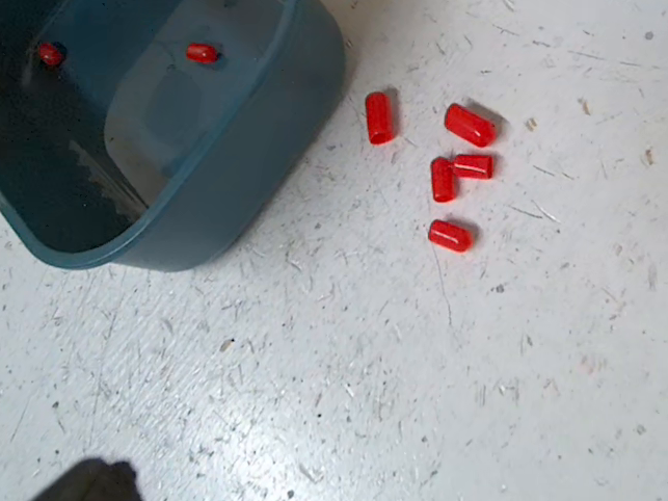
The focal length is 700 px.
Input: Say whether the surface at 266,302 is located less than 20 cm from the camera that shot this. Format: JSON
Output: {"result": false}
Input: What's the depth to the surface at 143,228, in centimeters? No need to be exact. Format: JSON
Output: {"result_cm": 30}
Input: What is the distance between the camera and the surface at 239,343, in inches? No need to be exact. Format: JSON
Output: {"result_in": 13}
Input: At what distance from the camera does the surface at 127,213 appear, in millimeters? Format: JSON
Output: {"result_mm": 389}
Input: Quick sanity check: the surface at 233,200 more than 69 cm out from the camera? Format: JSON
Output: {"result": false}
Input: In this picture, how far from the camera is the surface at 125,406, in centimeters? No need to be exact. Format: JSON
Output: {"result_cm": 36}
